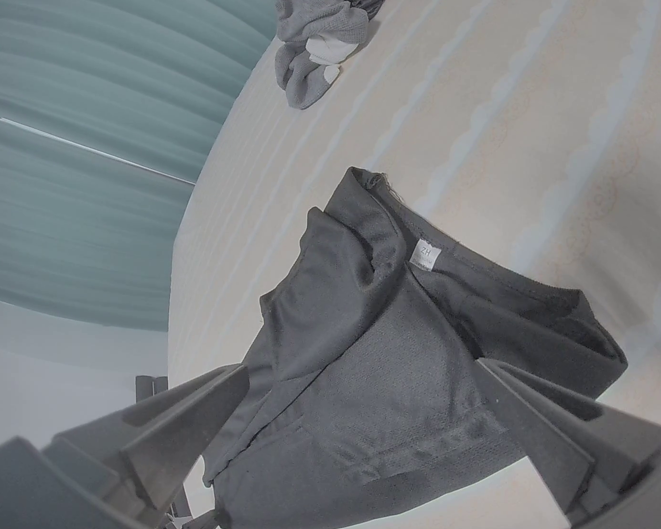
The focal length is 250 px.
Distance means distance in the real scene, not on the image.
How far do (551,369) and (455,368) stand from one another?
0.05 meters

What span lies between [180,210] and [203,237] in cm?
110.7

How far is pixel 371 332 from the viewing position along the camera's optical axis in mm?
169

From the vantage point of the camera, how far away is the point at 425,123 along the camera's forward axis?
173 mm

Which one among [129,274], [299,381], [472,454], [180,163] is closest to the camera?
[472,454]

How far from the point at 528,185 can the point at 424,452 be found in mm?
166

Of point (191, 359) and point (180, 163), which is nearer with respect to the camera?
point (191, 359)

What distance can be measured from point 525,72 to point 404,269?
0.17m

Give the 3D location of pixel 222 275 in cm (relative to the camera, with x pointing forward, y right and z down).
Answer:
(47.3, -21.1, 2.3)

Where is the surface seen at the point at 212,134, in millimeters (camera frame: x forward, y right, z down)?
(1310, -727, -764)

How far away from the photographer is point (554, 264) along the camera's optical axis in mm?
97

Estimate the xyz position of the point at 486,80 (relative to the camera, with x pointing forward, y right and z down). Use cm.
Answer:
(13.4, 11.4, -13.6)

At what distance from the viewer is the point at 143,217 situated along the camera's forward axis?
1455mm

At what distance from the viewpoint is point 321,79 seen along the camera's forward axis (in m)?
0.30

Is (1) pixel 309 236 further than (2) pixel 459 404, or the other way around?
(1) pixel 309 236

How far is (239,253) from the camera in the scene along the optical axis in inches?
16.48

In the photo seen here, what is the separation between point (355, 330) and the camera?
0.566ft

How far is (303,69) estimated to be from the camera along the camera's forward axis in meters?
0.33

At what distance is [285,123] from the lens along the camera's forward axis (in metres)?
0.39

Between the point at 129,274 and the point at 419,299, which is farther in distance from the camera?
the point at 129,274

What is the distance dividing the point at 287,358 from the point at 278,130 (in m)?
0.38

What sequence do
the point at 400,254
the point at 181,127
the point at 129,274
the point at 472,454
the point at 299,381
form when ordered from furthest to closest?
the point at 129,274, the point at 181,127, the point at 299,381, the point at 400,254, the point at 472,454
